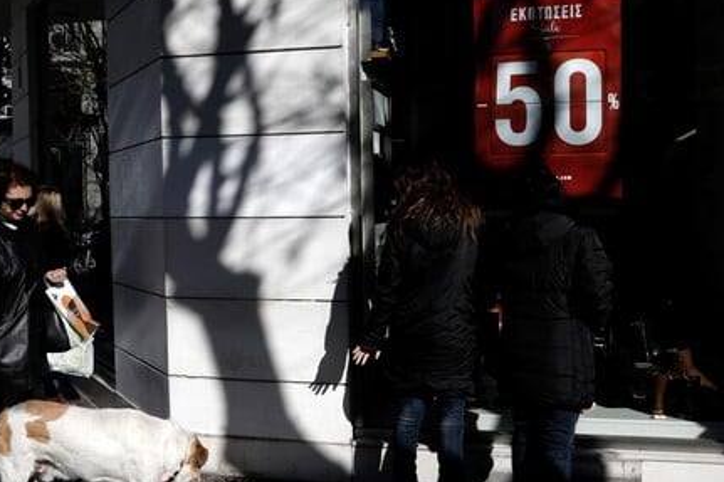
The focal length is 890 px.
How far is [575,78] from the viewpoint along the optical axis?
18.2ft

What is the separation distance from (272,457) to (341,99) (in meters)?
2.28

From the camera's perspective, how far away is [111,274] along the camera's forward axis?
7.33 meters

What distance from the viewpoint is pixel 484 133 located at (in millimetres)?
5707

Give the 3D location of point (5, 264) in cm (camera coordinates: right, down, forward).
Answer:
(-196, 13, 486)

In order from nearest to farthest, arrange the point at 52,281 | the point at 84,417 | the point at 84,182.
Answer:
the point at 84,417 → the point at 52,281 → the point at 84,182

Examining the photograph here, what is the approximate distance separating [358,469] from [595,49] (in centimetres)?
297

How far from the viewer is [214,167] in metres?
5.69

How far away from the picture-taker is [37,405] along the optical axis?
446 cm

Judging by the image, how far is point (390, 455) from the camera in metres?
5.40

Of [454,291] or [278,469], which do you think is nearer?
[454,291]

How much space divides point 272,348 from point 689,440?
2.55m

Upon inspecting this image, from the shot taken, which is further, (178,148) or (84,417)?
(178,148)

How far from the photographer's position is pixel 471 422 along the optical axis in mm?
5568

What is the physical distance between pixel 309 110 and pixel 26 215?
5.86 ft

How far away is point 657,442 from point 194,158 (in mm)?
3331

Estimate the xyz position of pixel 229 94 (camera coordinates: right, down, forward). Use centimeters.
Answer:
(-84, -93, 563)

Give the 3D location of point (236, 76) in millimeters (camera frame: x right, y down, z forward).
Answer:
(-795, -1039, 5611)

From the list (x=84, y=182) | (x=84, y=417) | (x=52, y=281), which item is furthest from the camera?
(x=84, y=182)

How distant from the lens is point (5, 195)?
16.3ft

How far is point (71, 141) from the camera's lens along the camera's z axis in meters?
9.26

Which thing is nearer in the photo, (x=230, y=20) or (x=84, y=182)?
(x=230, y=20)

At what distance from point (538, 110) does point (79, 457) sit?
3356 millimetres
